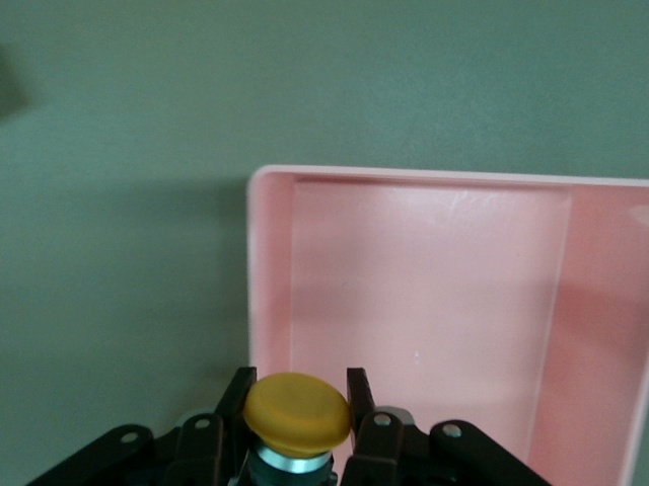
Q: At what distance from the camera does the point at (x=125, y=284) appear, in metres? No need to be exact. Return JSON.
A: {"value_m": 0.34}
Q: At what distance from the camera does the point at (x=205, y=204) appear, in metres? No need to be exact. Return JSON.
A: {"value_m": 0.32}
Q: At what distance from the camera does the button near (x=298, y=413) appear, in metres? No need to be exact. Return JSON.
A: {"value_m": 0.14}
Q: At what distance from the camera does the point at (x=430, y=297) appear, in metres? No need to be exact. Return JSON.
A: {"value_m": 0.33}
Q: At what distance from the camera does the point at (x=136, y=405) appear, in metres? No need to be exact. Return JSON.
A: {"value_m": 0.37}
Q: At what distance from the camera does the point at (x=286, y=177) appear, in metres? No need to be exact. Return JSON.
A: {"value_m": 0.27}
